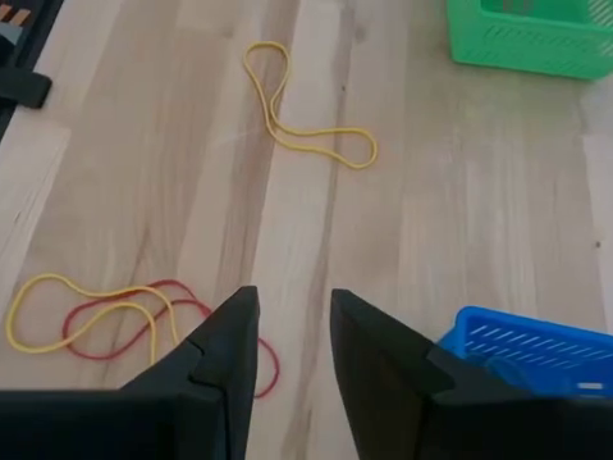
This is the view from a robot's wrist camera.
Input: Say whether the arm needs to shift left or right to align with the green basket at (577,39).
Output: Right
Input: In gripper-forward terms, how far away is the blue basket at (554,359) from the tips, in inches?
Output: 3.9 inches
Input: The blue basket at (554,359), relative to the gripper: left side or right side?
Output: Right
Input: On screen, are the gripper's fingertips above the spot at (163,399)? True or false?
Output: True
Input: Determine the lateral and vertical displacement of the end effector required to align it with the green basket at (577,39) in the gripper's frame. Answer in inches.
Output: 8.5 inches right, then 3.2 inches up
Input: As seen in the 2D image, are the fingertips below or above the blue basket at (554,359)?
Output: Above
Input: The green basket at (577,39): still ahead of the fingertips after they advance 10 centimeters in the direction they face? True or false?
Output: True
